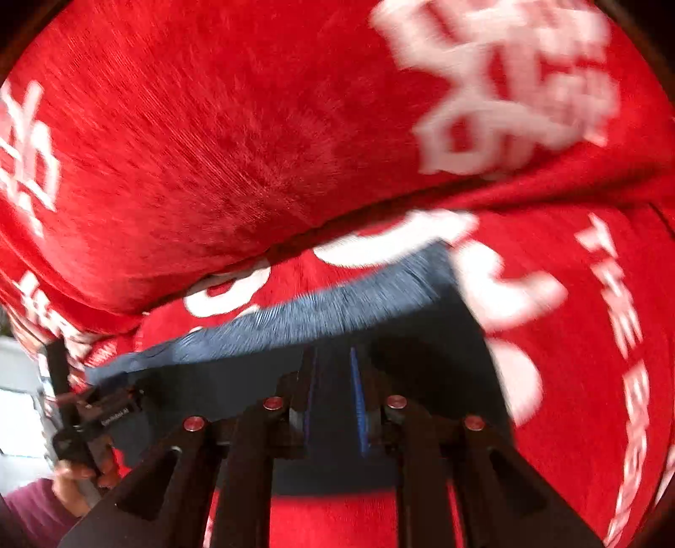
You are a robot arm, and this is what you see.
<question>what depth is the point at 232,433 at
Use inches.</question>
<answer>3 in.</answer>
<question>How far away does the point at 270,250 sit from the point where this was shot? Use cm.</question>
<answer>Depth: 20 cm.</answer>
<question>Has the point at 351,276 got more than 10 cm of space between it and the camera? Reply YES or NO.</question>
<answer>YES.</answer>
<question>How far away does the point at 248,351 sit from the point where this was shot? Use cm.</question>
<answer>17 cm.</answer>
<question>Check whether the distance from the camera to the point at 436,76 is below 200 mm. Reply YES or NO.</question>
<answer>YES.</answer>
